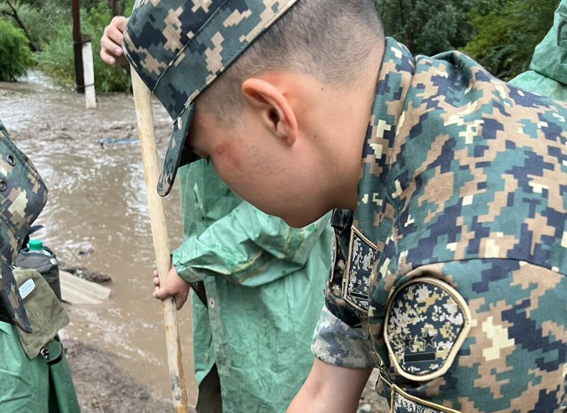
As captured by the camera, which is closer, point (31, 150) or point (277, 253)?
point (277, 253)

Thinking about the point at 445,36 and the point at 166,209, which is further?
the point at 445,36

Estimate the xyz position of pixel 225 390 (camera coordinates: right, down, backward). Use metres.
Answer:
(-0.23, 0.73, -2.44)

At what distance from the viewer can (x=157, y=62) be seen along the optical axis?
3.68 feet

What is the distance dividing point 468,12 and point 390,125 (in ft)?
43.8

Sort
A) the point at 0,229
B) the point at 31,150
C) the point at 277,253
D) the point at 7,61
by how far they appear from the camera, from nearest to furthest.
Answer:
1. the point at 0,229
2. the point at 277,253
3. the point at 31,150
4. the point at 7,61

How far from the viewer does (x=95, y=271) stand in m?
5.06

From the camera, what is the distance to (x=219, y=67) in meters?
1.06

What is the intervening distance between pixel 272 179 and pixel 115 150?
343 inches

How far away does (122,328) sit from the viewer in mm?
4316

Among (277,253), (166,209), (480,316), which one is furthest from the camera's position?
(166,209)

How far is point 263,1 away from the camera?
3.40 feet

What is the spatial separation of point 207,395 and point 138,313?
6.42 ft

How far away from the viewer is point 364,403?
3291mm

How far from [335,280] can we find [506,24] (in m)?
10.5

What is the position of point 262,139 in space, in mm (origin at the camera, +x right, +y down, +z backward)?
(-38, -120, -1086)

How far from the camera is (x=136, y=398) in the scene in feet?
11.5

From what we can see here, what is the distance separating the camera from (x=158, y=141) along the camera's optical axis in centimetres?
938

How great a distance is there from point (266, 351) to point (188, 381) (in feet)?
5.35

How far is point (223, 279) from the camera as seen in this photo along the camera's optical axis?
7.71 ft

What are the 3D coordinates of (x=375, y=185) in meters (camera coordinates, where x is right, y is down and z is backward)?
(0.16, -0.04, -1.07)

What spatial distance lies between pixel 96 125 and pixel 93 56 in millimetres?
5354

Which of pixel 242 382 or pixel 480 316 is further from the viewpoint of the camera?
pixel 242 382
